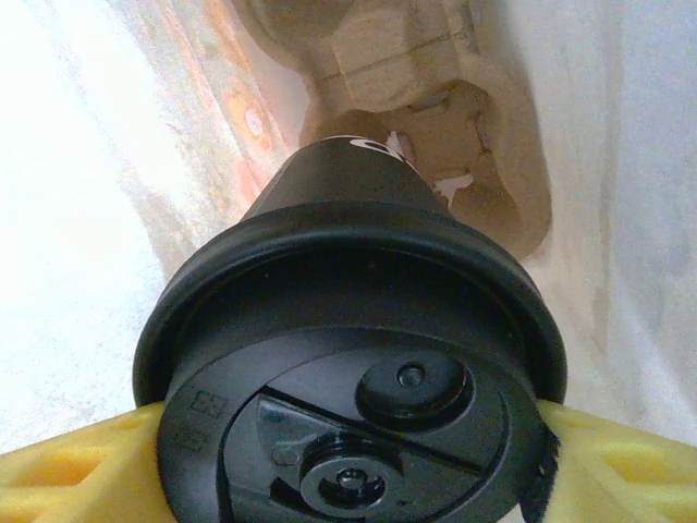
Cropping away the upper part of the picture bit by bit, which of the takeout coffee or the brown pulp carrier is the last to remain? The takeout coffee
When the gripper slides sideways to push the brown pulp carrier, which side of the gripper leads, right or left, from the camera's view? Right
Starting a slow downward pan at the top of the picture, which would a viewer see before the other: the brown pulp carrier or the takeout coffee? The brown pulp carrier
